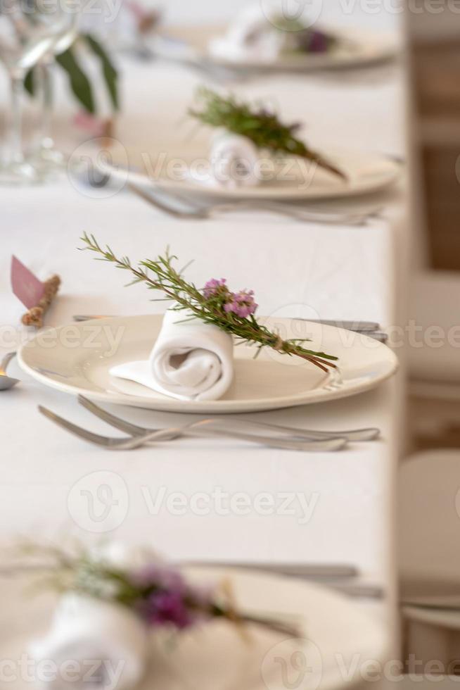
**Along the viewing direction, how far away is the silver fork at (192,432)? Reply in plain English.**
Its depth is about 101 cm.

**Along the viewing direction, how far away is the blurred background plate at (269,187)? Reply in plain English.**
Its depth is about 155 cm.

**Along the viewing direction, how far away is the round white plate at (251,379)? Reply in plain English.**
Its depth is about 107 cm.

**Along the viewing direction, how far away is the green herb sprig at (205,305)? Reply in plain English.**
Its depth is about 103 cm.

**Along the viewing direction, how far away is the spot at pixel (357,255)? Reply in plain English.**
Its depth is about 139 cm.

